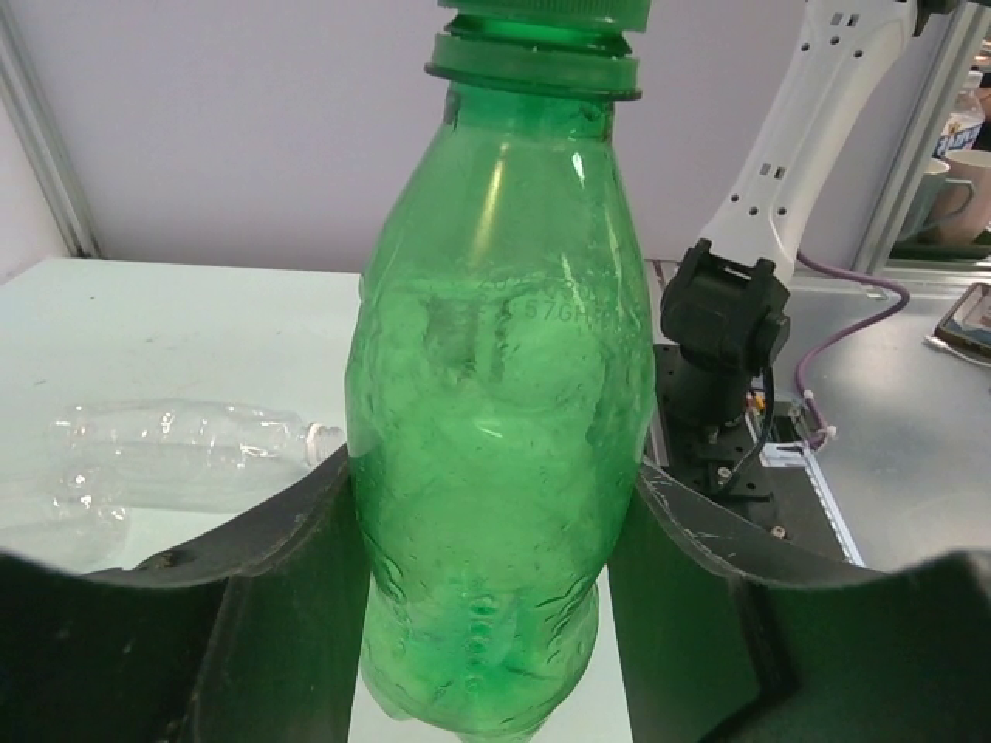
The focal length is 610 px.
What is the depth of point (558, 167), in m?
0.09
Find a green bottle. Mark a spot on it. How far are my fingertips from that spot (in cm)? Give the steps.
Where the fingertips would meet: at (493, 448), depth ~ 14.9 cm
Green bottle: at (500, 370), depth ~ 9.2 cm
Forward = object depth - fingertip depth = 9.2 - 14.9 = -5.7 cm
Right of the fingertips ~ 0.2 cm
Down from the fingertips ~ -1.8 cm
Distance = sqrt(forward**2 + right**2 + down**2) = sqrt((-5.7)**2 + 0.2**2 + (-1.8)**2) = 6.0 cm
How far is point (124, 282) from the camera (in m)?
0.71
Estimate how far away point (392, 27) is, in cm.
64.5
